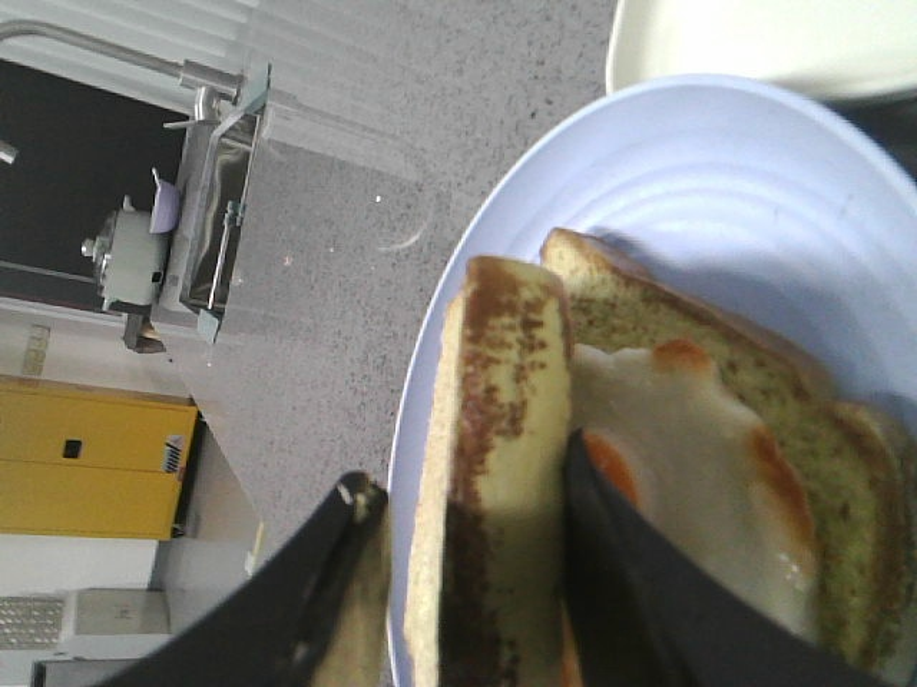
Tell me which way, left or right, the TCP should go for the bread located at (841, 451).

right

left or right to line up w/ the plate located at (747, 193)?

right

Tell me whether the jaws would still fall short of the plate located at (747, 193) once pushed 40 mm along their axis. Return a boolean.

True

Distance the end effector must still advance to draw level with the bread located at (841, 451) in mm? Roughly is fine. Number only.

15

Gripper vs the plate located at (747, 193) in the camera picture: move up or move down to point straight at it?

up

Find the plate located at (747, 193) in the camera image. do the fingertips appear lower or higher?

Lower

